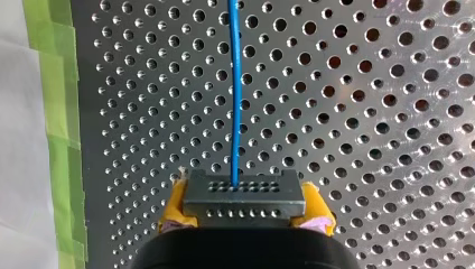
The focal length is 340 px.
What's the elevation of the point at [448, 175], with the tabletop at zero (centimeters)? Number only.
0.0

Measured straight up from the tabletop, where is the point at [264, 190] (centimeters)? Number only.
14.3

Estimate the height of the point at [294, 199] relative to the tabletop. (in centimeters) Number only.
14.5

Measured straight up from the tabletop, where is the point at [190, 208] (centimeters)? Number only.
15.5

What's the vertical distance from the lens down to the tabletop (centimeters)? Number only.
24.4

